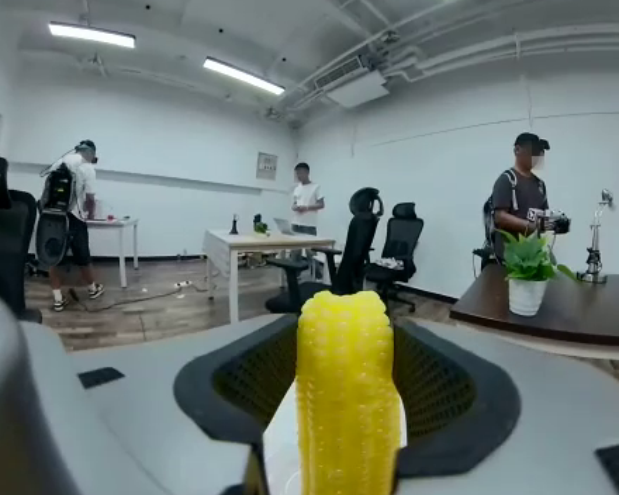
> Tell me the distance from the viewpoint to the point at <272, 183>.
It's about 15.1ft away.
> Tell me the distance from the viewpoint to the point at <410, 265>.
It's about 6.8ft away.
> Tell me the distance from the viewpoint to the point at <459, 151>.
It's about 6.5ft away.
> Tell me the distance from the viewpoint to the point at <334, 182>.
It's about 12.4ft away.
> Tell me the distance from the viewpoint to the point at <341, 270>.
It's about 3.7ft away.
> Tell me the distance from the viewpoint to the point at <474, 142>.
It's about 5.9ft away.
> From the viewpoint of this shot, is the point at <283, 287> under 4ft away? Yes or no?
No.
